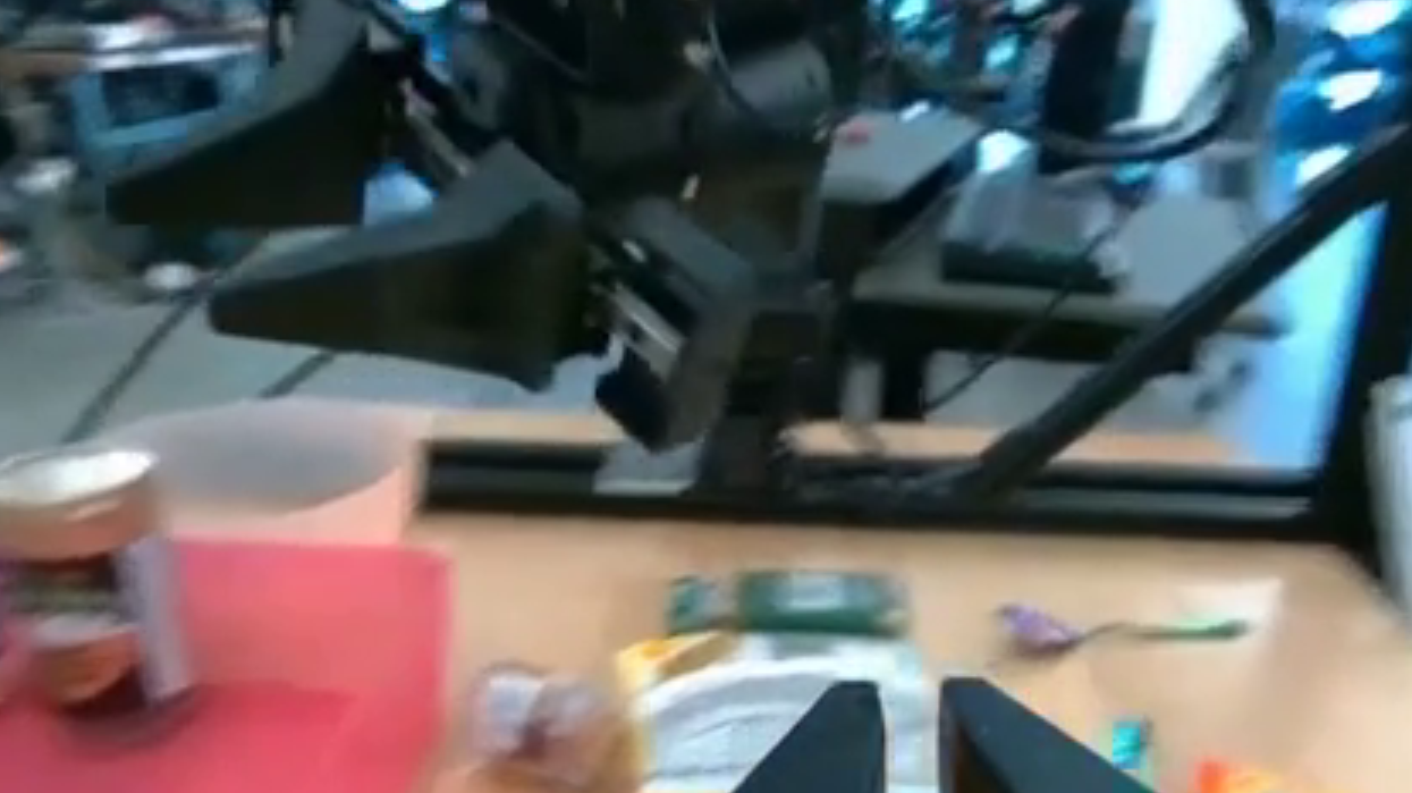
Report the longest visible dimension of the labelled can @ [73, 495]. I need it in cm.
10.8
